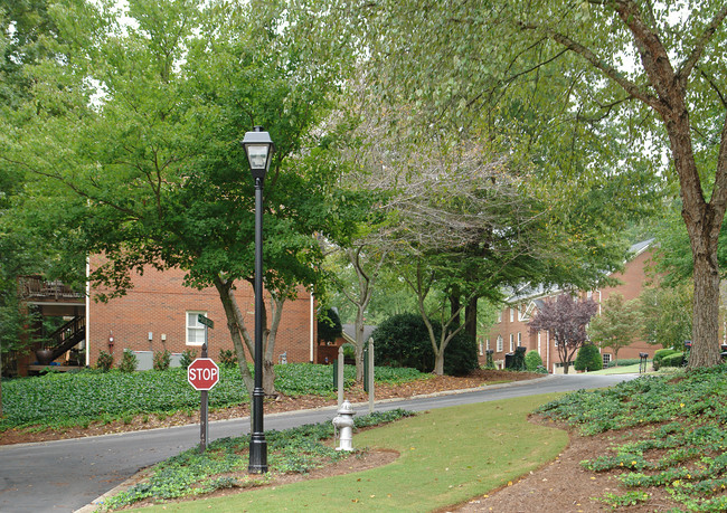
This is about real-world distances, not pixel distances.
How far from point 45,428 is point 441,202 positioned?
11950 mm

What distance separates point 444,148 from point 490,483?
659cm

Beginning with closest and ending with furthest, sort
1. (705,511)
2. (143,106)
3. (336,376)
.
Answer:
(705,511)
(143,106)
(336,376)

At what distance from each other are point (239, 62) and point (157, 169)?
242cm

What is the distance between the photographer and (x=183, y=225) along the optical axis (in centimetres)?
1180

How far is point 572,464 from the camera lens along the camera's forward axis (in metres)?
8.20

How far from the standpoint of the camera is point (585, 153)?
1444 cm

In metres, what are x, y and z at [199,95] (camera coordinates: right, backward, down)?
(-2.91, -11.84, -2.86)

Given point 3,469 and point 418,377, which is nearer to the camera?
point 3,469

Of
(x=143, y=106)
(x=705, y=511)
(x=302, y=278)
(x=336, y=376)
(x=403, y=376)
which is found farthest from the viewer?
(x=403, y=376)

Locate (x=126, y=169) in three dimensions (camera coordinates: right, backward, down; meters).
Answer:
(-3.95, -11.15, -1.46)

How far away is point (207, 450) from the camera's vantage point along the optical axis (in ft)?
37.3

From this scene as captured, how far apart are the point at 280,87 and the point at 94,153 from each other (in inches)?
129

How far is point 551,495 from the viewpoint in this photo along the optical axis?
6.94 meters

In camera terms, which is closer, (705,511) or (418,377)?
(705,511)

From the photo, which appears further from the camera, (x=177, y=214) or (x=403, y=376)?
(x=403, y=376)

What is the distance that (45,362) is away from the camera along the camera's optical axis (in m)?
28.9

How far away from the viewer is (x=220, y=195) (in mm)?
12234

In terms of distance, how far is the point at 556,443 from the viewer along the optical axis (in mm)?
9664

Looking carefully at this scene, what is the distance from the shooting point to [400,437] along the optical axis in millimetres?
11859

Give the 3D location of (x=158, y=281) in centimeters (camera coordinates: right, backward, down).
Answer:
(-887, -2884, 106)

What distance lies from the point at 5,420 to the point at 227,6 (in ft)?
40.9

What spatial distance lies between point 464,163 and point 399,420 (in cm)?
760
